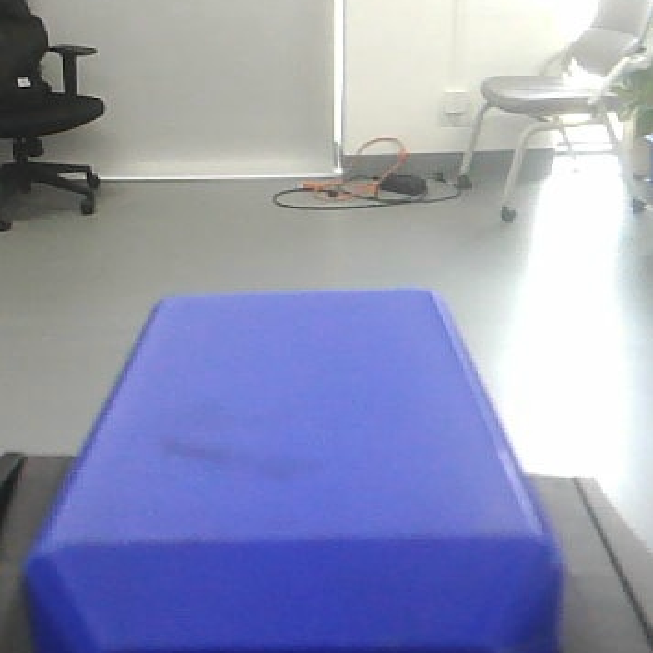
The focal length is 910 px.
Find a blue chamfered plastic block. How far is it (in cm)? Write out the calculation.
Location: (296, 559)
Opposite edges: (32, 552), (558, 552)
Span in the image = 558 - 32 = 526 px
Physical span ≈ 4.2 cm
Depth = focal length * physical span / span in the image = 910 * 4.2 / 526 = 7.3 cm
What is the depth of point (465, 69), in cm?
340.7
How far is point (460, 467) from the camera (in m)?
0.082
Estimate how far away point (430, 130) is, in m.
3.434
